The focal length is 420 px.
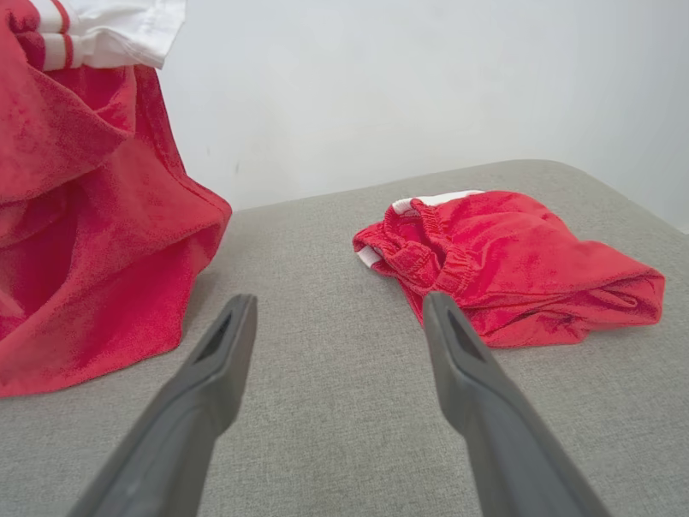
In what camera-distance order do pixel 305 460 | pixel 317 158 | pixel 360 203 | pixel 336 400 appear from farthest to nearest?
1. pixel 317 158
2. pixel 360 203
3. pixel 336 400
4. pixel 305 460

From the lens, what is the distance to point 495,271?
26.2 centimetres

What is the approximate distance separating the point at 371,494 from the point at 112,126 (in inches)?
9.03

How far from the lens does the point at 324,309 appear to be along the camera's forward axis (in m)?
0.310

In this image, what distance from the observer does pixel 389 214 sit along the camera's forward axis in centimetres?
33.4

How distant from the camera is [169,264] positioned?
0.301 meters

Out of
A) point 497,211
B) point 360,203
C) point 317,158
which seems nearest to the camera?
point 497,211

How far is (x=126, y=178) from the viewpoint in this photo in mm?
262

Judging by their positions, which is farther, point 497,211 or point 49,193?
point 497,211

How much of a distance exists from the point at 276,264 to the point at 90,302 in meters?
0.146

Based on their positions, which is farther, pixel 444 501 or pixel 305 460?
pixel 305 460

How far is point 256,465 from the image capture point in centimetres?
22.5

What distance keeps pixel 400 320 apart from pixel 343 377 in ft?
0.195

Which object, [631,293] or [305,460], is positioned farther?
[631,293]

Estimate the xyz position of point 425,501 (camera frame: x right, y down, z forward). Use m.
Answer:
(0.040, 0.120, 0.205)

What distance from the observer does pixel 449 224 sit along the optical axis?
1.054 ft

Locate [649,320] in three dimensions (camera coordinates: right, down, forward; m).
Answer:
(0.188, 0.038, 0.250)

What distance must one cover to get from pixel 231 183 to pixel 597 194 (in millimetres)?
492

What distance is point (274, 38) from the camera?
550 millimetres

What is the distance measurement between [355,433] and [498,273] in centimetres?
12.9

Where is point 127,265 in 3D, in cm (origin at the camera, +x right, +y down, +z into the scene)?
(-14.2, 0.5, 27.6)

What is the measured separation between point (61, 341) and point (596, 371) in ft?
1.106

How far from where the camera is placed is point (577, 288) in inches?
9.85
